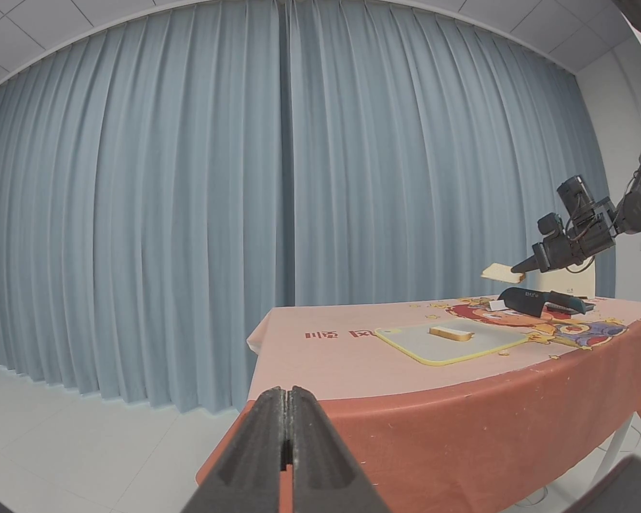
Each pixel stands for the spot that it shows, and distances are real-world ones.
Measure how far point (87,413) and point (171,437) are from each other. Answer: They're about 583 mm apart.
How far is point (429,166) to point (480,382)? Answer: It's about 1312 mm.
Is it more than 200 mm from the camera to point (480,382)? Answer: yes
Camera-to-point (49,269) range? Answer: Close to 981 mm.
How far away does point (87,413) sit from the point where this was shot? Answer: Maybe 877 mm.
